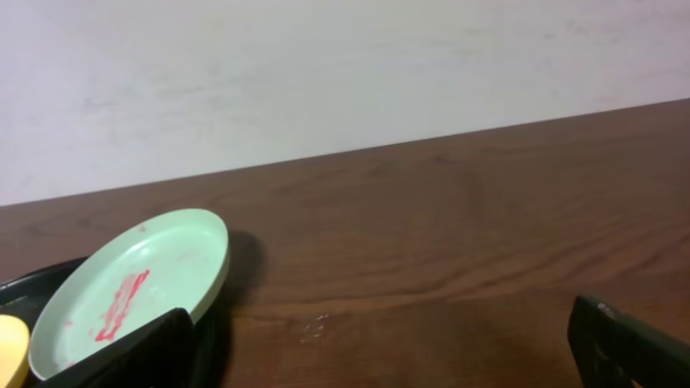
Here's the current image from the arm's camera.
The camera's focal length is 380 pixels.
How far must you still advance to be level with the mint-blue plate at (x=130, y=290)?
0.219 m
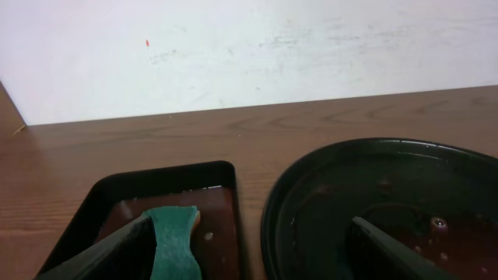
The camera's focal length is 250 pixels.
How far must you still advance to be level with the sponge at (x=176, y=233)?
0.126 m
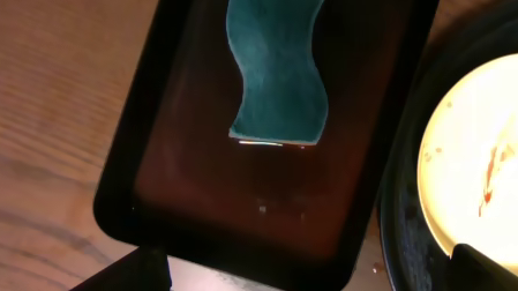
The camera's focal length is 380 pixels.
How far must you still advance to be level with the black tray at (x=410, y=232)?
0.165 m
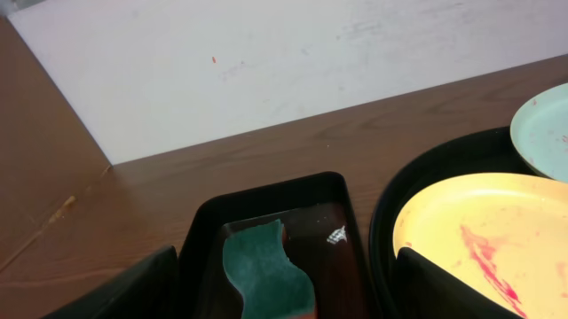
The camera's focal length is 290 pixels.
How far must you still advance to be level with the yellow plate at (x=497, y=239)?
0.128 m
